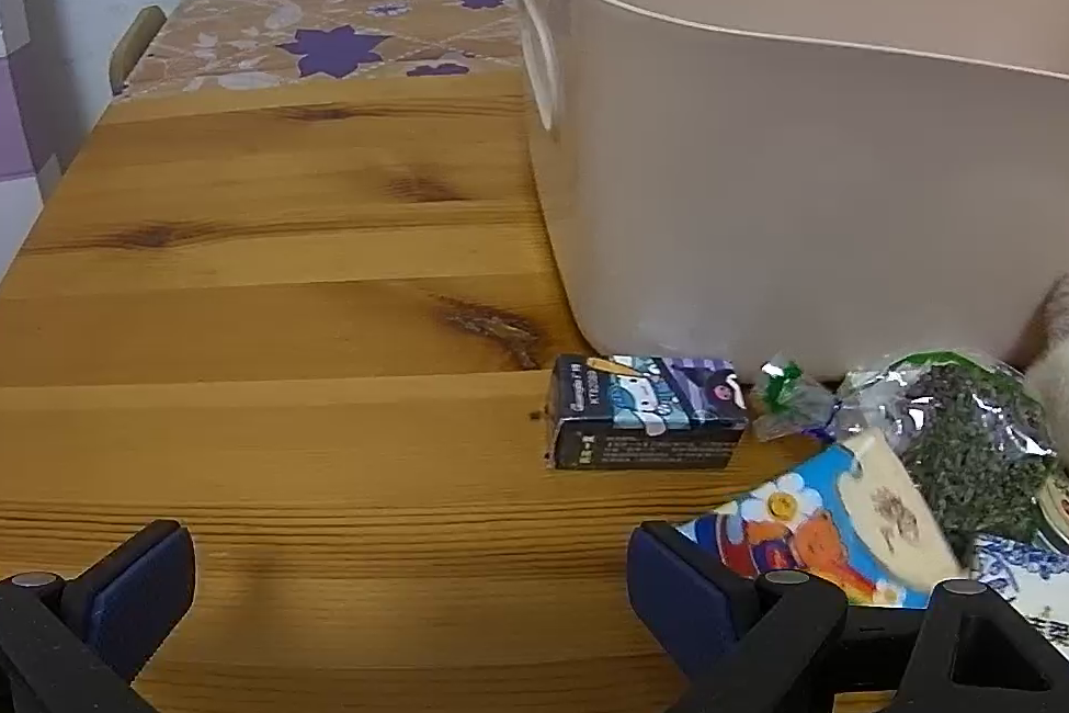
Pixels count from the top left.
the small dark carton @ x=620, y=414 depth from viewpoint	0.21 meters
the beige plastic bin @ x=827, y=132 depth from viewpoint	0.16 meters
width of the small dark carton @ x=620, y=414	0.03 meters
